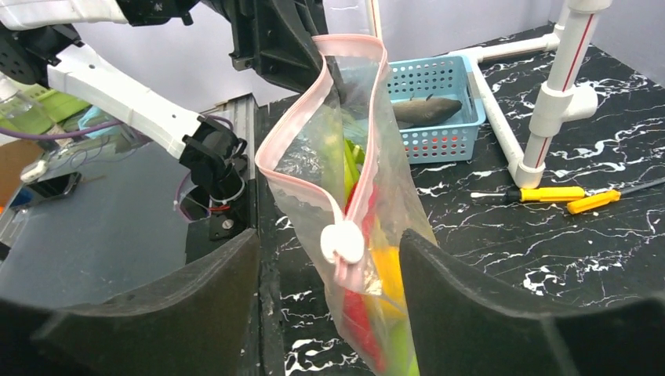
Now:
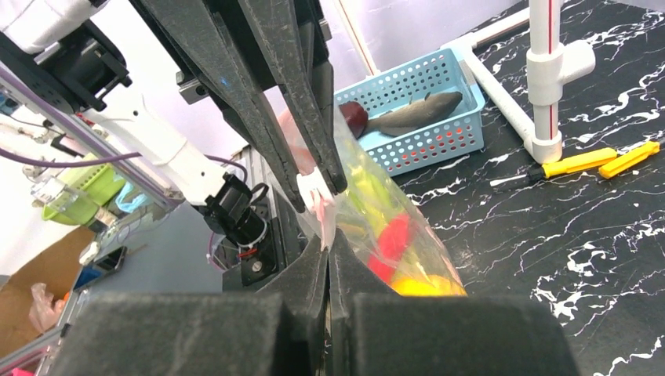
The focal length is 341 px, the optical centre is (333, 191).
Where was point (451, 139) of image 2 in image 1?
[444, 145]
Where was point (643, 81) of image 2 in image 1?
[618, 135]
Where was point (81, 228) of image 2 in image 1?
[24, 142]
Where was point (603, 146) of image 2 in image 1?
[574, 184]
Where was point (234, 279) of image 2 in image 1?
[201, 232]
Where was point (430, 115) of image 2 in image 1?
[428, 116]
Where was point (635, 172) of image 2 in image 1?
[595, 214]
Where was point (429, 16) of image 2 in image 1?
[445, 19]
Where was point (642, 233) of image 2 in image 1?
[590, 267]
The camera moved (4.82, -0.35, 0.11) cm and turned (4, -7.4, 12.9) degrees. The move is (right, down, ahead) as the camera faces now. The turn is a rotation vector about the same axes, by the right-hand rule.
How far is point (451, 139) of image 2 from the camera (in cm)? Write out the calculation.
Match in image 1: (444, 145)
Lens distortion: small
Without the rotation = (444, 145) rotated by (-4, 7.4, -12.9) degrees = (482, 138)
Shift in x = 482 − 451 = 31 px
Pixels from centre = 482 − 333 = 149 px
Depth = (focal length × move right − pixels from centre × move ahead) ÷ shift = (341 × 4.82 − 149 × 0.11) ÷ 31 = (1643.62 − 16.39) ÷ 31 = 1627.23 ÷ 31 = 52.5 cm
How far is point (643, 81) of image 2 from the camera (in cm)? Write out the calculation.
Match in image 1: (618, 135)
Lens distortion: small
Without the rotation = (618, 135) rotated by (-4, 7.4, -12.9) degrees = (676, 80)
Shift in x = 676 − 643 = 33 px
Pixels from centre = 676 − 333 = 343 px
Depth = (focal length × move right − pixels from centre × move ahead) ÷ shift = (341 × 4.82 − 343 × 0.11) ÷ 33 = (1643.62 − 37.73) ÷ 33 = 1605.89 ÷ 33 = 48.7 cm
